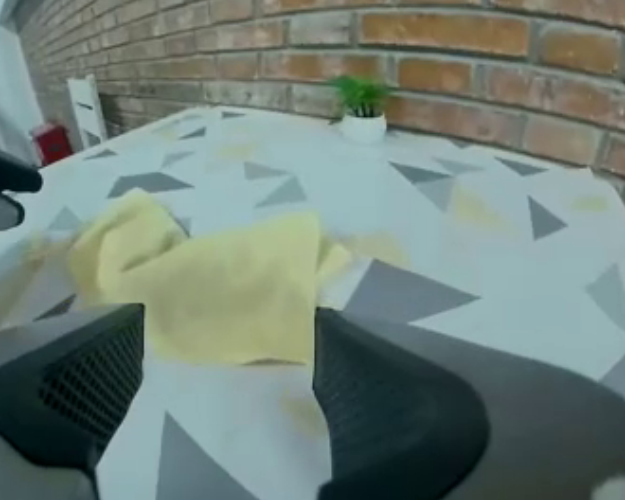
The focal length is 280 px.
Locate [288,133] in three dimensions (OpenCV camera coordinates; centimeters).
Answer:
(-3.2, -18.3, 42.9)

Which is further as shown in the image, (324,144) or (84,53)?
(84,53)

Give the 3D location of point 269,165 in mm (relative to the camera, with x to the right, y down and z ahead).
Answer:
(-52, -106, 349)

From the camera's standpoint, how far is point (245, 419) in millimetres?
145

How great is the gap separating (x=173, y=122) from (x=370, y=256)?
503mm

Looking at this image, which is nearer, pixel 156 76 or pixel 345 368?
pixel 345 368

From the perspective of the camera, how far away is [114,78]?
0.69 metres

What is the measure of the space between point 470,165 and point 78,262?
1.472 feet

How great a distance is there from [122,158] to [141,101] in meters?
0.50

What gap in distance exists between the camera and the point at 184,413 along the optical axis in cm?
14.1

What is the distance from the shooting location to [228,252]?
9.09 inches

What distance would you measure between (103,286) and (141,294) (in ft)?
0.12

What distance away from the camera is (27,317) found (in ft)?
0.52

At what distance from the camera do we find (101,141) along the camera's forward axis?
820 mm

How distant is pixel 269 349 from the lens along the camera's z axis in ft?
0.57

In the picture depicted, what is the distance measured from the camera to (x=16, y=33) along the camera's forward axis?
3.246ft

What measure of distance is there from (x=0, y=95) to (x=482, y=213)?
2.96 m

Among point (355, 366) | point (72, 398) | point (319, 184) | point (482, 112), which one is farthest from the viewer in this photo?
point (482, 112)

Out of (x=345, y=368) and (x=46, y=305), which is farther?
(x=46, y=305)

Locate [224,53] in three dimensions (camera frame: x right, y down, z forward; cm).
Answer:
(-16.3, -39.3, 46.4)

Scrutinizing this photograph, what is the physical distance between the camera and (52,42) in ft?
2.58

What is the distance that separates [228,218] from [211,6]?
18.74 inches

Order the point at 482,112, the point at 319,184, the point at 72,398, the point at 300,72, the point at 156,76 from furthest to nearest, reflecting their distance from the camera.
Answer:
the point at 156,76 → the point at 300,72 → the point at 482,112 → the point at 319,184 → the point at 72,398
